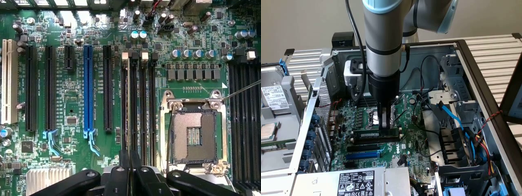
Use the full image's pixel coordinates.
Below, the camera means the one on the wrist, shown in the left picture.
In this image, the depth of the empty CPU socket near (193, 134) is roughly 20 centimetres.
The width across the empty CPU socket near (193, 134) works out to 5 centimetres.
